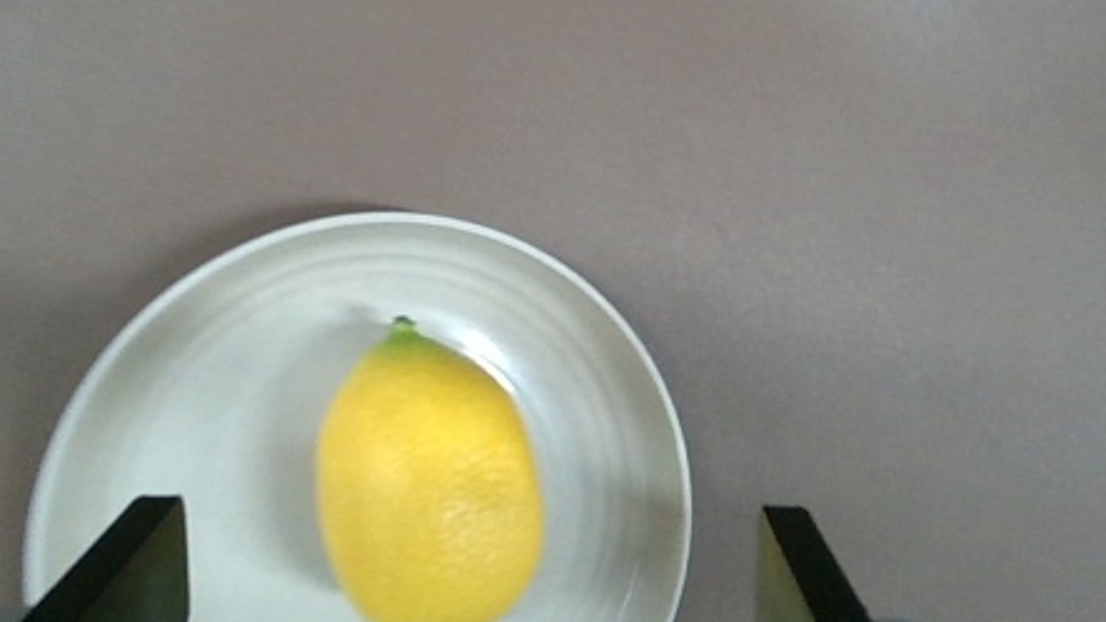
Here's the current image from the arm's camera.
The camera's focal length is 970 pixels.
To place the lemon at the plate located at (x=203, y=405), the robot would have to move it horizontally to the left in the image.
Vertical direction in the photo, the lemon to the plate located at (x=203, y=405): up.
